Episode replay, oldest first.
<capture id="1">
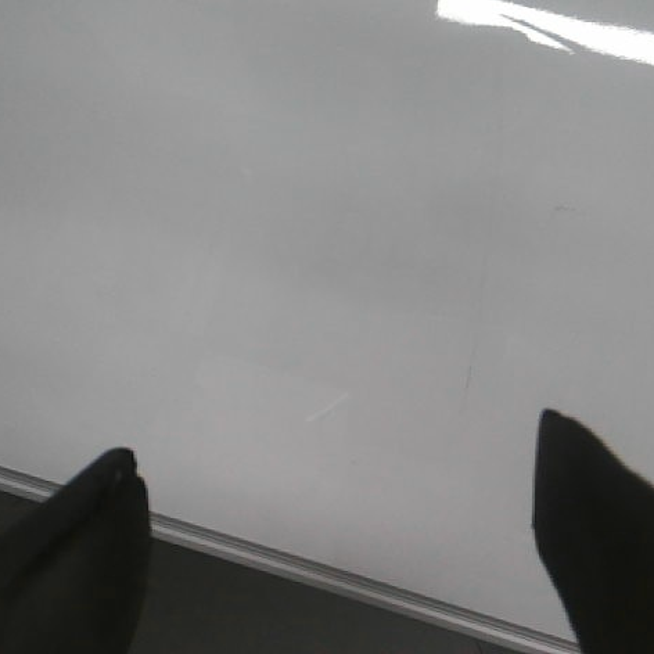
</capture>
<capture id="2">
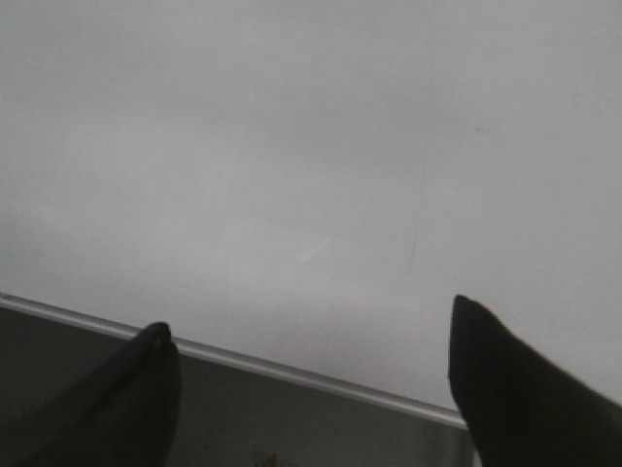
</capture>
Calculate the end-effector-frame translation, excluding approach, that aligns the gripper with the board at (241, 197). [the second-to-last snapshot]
0.047 m left, 0.004 m up
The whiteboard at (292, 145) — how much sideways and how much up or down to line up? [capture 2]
0.012 m left, 0.009 m up
